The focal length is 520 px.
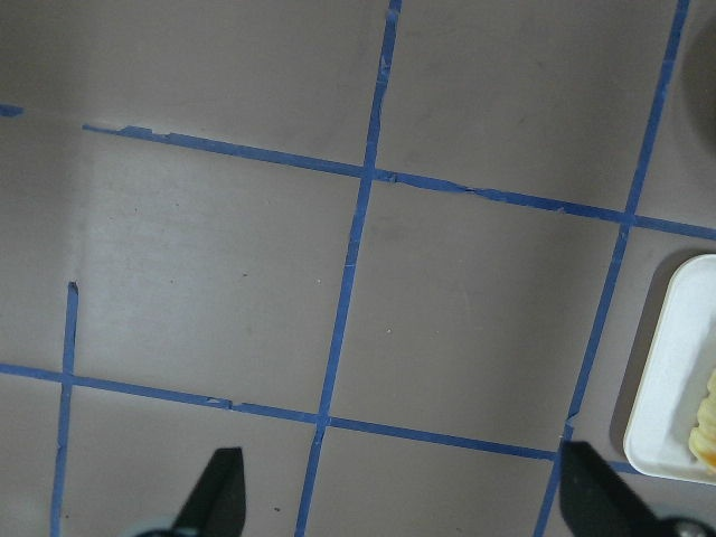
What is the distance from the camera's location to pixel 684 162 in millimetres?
457

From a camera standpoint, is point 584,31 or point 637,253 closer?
point 584,31

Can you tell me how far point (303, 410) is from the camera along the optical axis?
500 mm

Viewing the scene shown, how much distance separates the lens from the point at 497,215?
465 millimetres

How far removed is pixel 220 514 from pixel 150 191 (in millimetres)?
392

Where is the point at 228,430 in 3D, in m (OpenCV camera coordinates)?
(-0.133, 0.161, 0.504)

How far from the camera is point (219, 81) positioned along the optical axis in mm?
441

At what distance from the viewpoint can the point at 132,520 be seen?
52.4cm

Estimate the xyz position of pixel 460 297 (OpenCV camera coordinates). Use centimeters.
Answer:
(8.9, 3.0, 48.0)

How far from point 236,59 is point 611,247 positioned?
371 mm

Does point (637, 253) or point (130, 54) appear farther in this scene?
point (637, 253)

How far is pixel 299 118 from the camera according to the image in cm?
44.8

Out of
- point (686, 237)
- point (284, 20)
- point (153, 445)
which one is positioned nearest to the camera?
point (284, 20)

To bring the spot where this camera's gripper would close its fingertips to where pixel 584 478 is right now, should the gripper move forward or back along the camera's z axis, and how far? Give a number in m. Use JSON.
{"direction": "back", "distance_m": 0.031}

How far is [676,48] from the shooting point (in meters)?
0.438

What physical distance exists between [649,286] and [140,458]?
0.515 metres

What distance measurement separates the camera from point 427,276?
0.476m

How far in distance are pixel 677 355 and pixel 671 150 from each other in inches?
7.57

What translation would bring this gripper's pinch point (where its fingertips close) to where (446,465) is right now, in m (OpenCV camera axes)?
(0.071, 0.139, 0.353)

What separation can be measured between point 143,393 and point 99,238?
6.01 inches

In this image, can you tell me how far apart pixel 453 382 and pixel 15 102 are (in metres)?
0.465

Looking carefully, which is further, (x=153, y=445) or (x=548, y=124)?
(x=153, y=445)

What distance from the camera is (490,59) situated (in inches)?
17.29

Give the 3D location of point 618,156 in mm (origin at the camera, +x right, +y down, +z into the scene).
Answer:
(223, -96, 455)

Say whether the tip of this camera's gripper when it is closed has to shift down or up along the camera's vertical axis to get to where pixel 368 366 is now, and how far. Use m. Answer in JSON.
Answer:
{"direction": "down", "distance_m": 0.036}

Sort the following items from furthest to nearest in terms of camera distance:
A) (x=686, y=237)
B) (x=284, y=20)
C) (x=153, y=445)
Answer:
(x=153, y=445), (x=686, y=237), (x=284, y=20)

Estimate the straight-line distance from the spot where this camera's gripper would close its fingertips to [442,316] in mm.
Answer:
329
